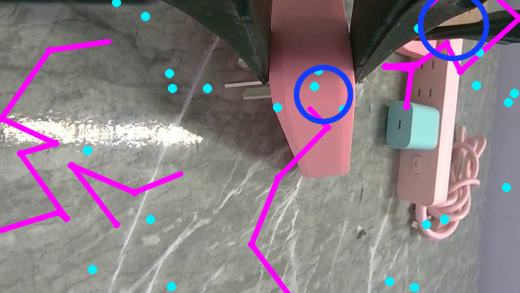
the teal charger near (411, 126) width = 4.8 cm
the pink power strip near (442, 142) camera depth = 35.5 cm
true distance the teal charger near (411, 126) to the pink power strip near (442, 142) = 4.8 cm
